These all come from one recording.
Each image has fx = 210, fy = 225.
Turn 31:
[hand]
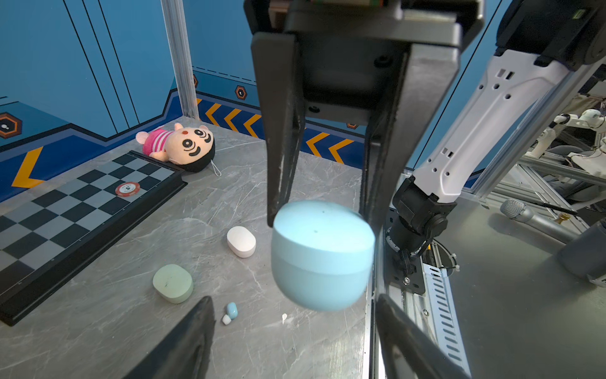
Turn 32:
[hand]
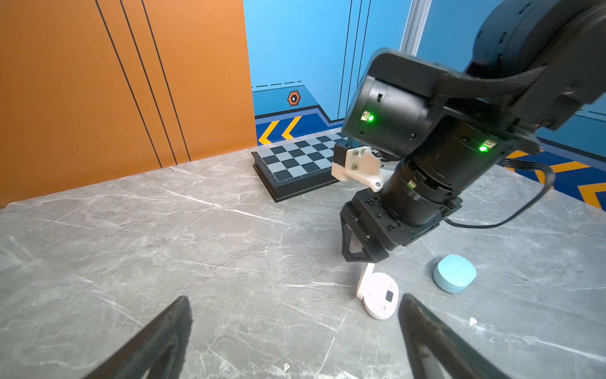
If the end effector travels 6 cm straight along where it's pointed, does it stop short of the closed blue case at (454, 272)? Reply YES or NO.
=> YES
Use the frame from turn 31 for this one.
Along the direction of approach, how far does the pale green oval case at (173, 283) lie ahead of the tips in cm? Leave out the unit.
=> 16.0
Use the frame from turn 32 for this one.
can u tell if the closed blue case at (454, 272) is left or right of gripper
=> right
